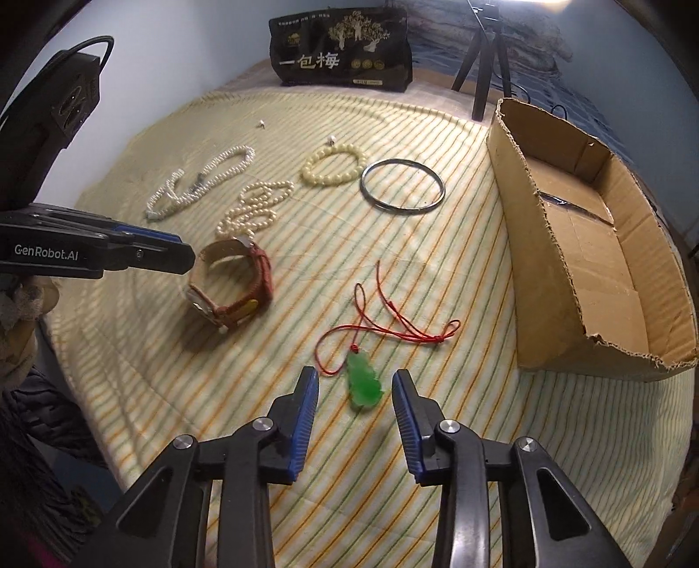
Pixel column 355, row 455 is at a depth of one hundred twenty-two millimetres.
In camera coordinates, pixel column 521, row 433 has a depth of one hundred seventeen millimetres.
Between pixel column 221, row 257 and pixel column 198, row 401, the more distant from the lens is pixel column 221, row 257.
